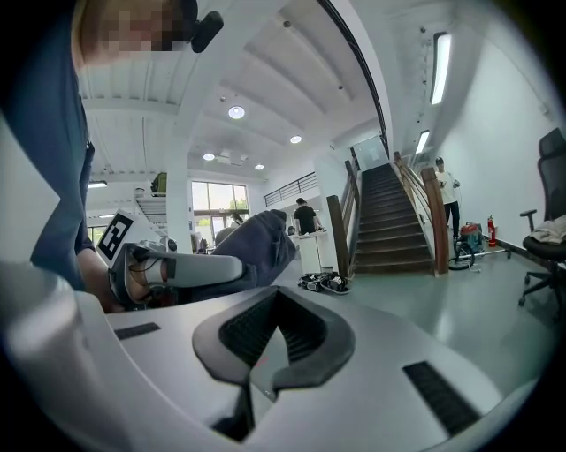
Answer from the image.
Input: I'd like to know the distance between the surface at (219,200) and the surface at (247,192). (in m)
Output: 1.93 m
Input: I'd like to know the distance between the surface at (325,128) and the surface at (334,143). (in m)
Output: 0.86 m
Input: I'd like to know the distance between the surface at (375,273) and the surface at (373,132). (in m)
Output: 6.45 m
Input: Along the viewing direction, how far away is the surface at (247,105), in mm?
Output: 4006 mm
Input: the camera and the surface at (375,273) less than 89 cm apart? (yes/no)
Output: no
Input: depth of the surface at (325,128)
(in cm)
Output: 548 cm
